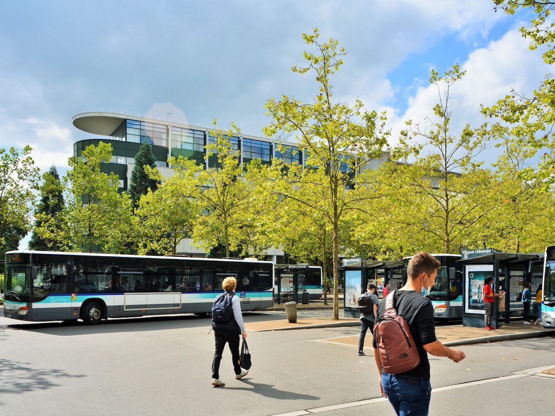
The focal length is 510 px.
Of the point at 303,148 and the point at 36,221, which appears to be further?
the point at 36,221

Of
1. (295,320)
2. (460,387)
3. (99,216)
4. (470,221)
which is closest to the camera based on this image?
(460,387)

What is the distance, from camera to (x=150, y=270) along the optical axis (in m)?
20.7

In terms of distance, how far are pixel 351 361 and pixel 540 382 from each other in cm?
364

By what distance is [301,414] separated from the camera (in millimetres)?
6432

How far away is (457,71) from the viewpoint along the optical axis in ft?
74.3

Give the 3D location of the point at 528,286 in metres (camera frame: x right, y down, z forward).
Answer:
(9.61, 2.99, 19.12)

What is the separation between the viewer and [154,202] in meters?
35.0

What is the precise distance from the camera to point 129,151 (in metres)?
61.4

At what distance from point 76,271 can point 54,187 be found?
15.9 meters

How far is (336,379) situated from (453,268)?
828 cm

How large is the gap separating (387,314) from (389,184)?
1684 centimetres

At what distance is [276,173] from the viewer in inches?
785

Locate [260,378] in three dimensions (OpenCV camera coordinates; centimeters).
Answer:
(-29, 295, 875)

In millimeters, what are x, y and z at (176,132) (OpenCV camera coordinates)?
(-12450, -9355, 62920)

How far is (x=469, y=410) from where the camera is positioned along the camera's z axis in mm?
6540

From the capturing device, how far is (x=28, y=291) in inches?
688

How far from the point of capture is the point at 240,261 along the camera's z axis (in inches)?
953

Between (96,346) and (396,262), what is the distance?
15.1 metres

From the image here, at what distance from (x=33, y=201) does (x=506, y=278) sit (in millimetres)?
27290

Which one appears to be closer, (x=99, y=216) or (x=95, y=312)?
(x=95, y=312)

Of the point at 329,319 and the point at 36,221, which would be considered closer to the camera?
the point at 329,319

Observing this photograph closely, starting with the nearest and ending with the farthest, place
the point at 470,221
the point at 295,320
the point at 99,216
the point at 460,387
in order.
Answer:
the point at 460,387 < the point at 295,320 < the point at 470,221 < the point at 99,216
